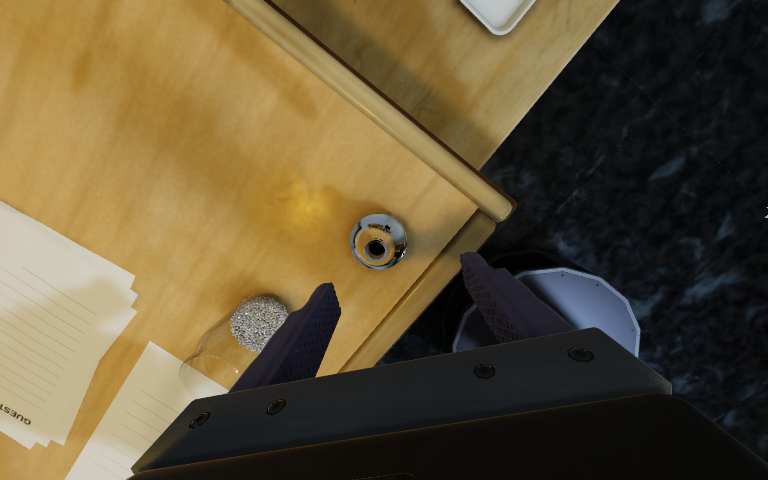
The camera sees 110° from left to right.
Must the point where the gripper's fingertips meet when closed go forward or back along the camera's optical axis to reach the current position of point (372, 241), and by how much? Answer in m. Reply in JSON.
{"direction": "forward", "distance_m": 0.061}

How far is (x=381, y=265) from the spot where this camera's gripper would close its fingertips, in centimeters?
9.6

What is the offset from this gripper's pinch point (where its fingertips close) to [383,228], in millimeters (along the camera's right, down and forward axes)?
(-10, -41, 79)

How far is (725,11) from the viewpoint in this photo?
852 millimetres

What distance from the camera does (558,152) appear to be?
3.176 ft

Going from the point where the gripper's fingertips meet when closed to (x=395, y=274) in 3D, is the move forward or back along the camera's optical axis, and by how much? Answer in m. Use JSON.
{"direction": "forward", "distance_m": 0.114}

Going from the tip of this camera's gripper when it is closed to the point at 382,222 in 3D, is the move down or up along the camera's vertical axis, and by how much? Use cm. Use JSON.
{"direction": "up", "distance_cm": 4.7}

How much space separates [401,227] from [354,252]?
0.179 feet

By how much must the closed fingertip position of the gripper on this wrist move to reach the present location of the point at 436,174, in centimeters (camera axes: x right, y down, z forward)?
(4.2, -9.5, 8.8)

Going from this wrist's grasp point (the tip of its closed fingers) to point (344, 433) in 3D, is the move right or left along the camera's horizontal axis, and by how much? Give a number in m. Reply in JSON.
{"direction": "left", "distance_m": 0.018}

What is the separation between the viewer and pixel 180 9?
24.7 cm

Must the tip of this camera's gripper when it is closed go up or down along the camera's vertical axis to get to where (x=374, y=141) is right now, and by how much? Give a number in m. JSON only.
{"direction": "up", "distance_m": 0.126}

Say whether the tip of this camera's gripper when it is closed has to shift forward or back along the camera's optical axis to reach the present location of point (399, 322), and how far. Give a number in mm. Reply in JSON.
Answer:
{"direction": "forward", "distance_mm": 127}

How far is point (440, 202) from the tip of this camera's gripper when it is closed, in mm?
125

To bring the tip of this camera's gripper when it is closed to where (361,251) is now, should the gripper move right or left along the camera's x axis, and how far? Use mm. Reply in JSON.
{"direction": "left", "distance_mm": 32}

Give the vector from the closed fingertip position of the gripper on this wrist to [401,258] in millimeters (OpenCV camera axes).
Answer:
(8, -11, 97)

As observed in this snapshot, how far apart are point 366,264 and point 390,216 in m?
0.06

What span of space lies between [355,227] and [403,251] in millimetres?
54

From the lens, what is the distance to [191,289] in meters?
0.31

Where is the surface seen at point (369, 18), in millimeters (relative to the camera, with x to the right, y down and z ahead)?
(-26, -403, 495)
